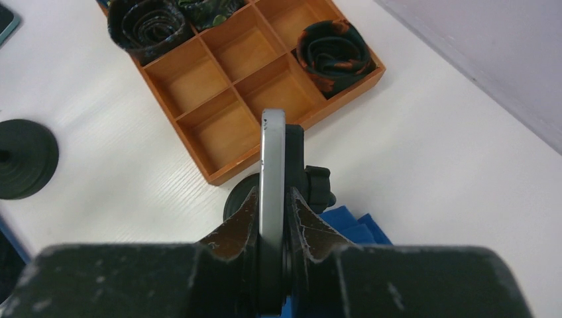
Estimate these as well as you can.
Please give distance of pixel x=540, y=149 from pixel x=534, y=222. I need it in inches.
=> 3.9
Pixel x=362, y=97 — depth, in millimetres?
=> 400
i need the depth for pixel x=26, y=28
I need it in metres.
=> 0.434
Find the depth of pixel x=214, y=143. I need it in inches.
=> 15.3
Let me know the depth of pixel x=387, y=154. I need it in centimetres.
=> 38.5
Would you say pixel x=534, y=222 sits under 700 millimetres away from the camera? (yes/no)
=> Yes
